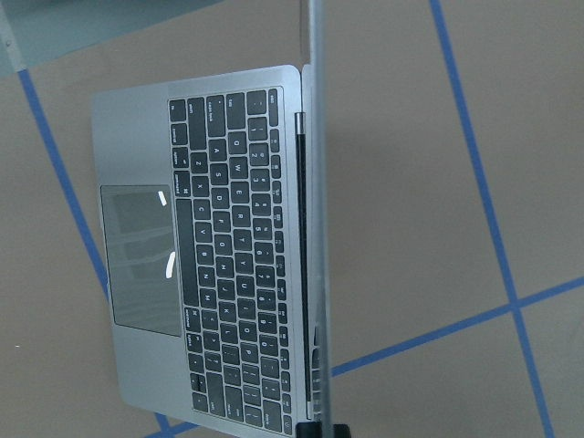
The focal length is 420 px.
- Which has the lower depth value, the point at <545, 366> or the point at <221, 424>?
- The point at <221, 424>.
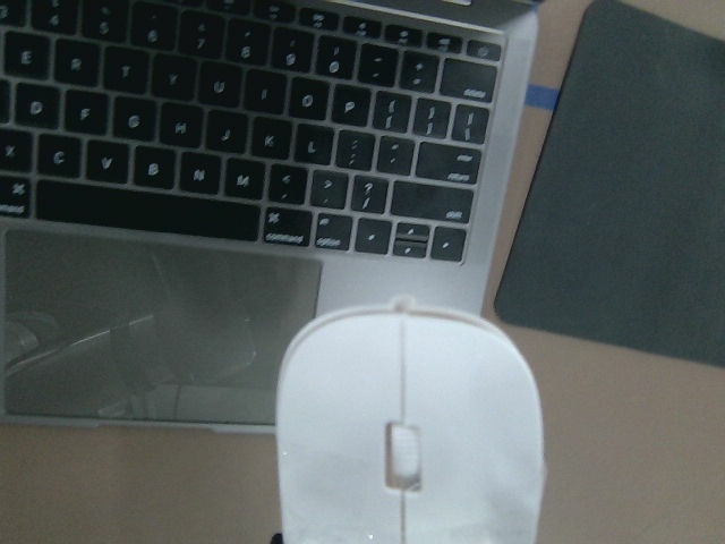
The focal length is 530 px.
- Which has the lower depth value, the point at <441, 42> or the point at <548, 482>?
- The point at <441, 42>.
